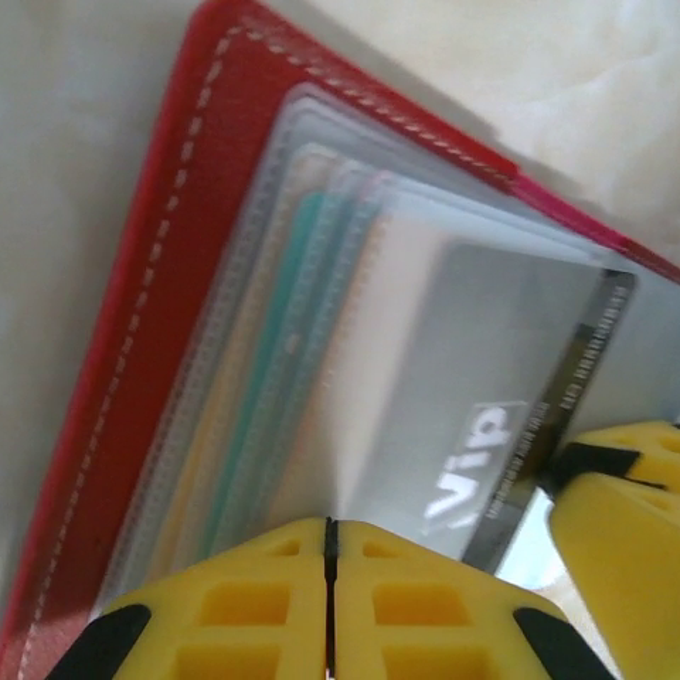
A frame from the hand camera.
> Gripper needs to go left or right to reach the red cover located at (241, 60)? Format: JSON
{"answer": "left"}
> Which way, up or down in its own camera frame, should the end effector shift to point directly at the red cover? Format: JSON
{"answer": "up"}
